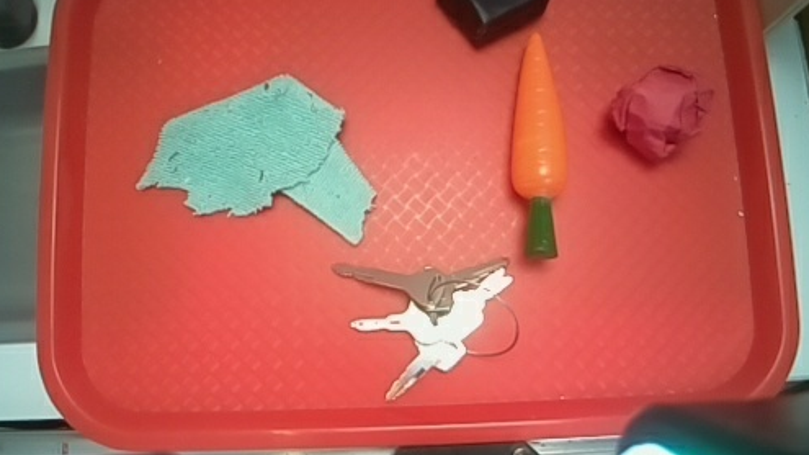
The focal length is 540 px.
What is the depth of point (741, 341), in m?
0.29
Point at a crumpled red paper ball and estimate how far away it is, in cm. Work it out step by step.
Pixel: (659, 112)
Opposite edges: (624, 142), (694, 78)
Apparent size = √((694 - 624)² + (142 - 78)²) = 95 px
Physical size ≈ 4.6 cm
Distance from the camera = focal length × physical size / apparent size = 540 × 4.6 / 95 = 26.1 cm
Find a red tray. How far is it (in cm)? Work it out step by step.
Pixel: (219, 377)
Opposite edges: (43, 190), (780, 163)
Apparent size = √((780 - 43)² + (190 - 163)²) = 737 px
Physical size ≈ 40.2 cm
Distance from the camera = focal length × physical size / apparent size = 540 × 40.2 / 737 = 29.5 cm
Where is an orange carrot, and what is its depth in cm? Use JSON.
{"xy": [538, 136], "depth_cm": 27.4}
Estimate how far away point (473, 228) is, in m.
0.29
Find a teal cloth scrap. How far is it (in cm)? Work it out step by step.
Pixel: (263, 159)
Opposite edges: (163, 130), (357, 167)
Apparent size = √((357 - 163)² + (167 - 130)²) = 197 px
Physical size ≈ 11.0 cm
Distance from the camera = focal length × physical size / apparent size = 540 × 11.0 / 197 = 30.2 cm
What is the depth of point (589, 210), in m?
0.30
